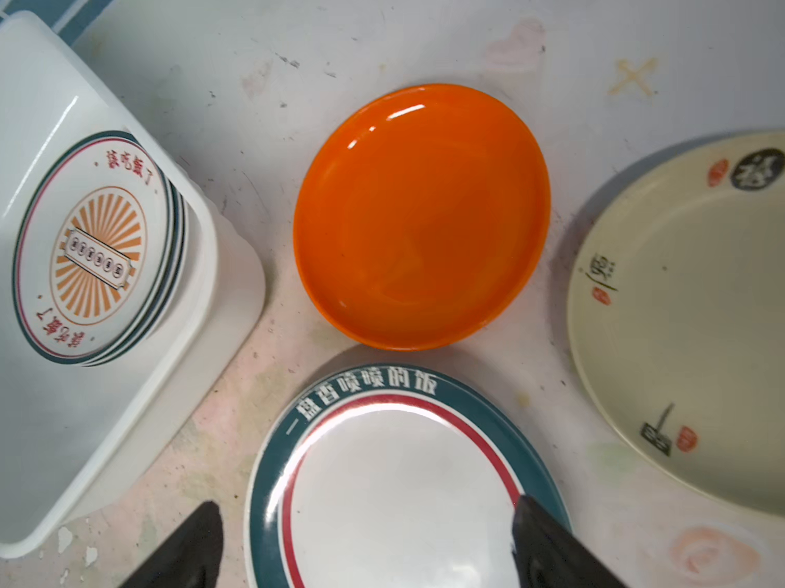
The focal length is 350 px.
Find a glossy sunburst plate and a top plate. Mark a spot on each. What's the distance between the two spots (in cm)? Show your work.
Glossy sunburst plate: at (99, 253), depth: about 28.9 cm
Top plate: at (711, 294), depth: about 16.6 cm
Offset in the image plane: about 38.4 cm
Depth offset = 28.9 - 16.6 = 12.3 cm
Straight-line distance = sqrt(offset in the image plane^2 + depth offset^2) = sqrt(38.4^2 + 12.3^2) = 40.3 cm
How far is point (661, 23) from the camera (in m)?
0.190
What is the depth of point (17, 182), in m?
0.358
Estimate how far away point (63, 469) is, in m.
0.273
